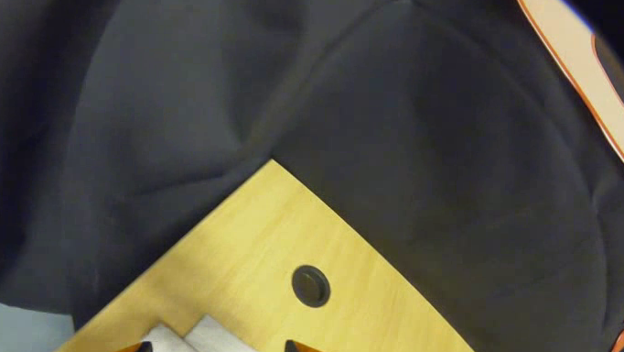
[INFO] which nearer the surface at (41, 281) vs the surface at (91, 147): surface at (91, 147)
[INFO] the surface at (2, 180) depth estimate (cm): 21.5
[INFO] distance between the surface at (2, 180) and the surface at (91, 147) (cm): 15.7
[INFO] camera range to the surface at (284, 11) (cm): 24.2
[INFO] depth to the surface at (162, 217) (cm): 32.3
